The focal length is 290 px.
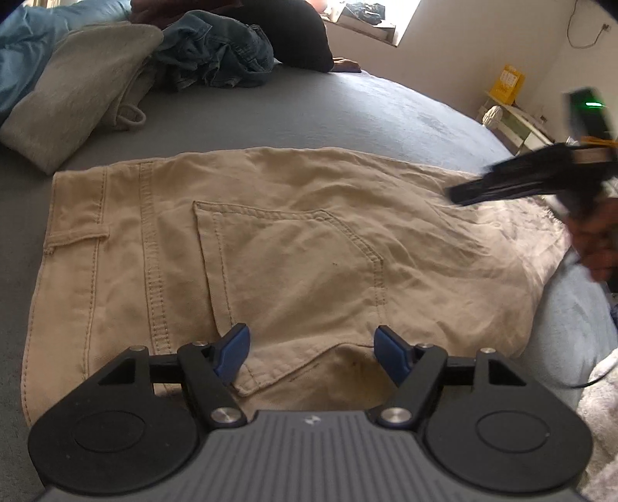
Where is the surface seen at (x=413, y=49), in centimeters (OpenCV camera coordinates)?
(60.6, -130.1, 131.3)

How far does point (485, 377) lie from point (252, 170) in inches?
8.44

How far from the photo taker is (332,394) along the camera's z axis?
14.6 centimetres

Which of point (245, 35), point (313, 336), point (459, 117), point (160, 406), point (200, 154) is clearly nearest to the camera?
point (160, 406)

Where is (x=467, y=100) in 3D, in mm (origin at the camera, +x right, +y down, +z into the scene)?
(1061, -1119, 1540)

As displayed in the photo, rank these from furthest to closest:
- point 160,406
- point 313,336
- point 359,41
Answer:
point 359,41 → point 313,336 → point 160,406

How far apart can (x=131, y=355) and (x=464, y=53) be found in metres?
2.12

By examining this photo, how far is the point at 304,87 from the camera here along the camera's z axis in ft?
1.62

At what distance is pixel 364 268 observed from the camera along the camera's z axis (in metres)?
0.21

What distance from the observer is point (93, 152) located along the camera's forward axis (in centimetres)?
21.2

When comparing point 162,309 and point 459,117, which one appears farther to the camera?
point 459,117

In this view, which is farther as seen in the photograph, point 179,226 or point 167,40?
point 167,40

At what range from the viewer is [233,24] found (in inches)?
12.89

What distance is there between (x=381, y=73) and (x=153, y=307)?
5.970 ft

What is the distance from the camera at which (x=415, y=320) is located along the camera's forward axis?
197 mm

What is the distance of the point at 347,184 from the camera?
0.26 metres

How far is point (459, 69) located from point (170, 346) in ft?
6.81

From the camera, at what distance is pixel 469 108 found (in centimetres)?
158.4

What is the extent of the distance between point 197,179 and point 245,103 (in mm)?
242

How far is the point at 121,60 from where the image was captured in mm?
201

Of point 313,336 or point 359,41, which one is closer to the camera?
point 313,336

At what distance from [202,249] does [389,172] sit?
0.795 feet

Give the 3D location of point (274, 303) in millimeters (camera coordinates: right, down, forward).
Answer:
(-24, 25, 172)
